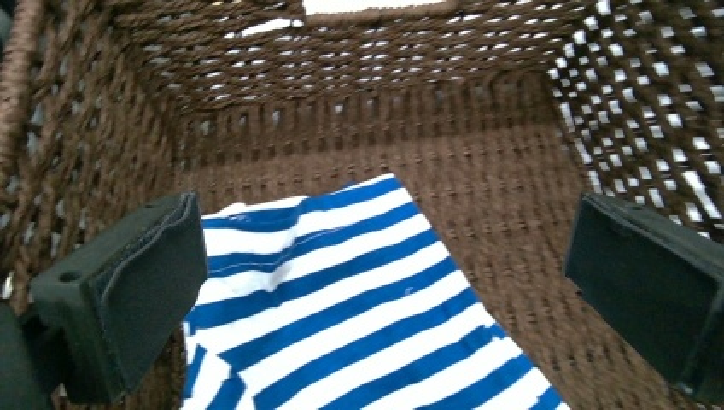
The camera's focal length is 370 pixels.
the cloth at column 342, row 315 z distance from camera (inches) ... 6.8
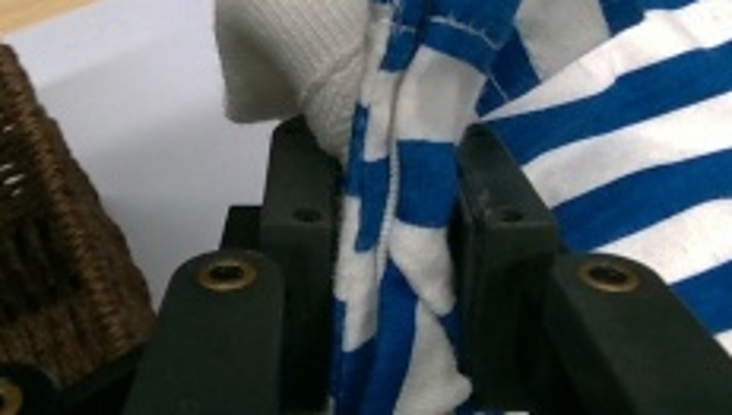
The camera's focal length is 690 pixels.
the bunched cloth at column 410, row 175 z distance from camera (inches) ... 3.5
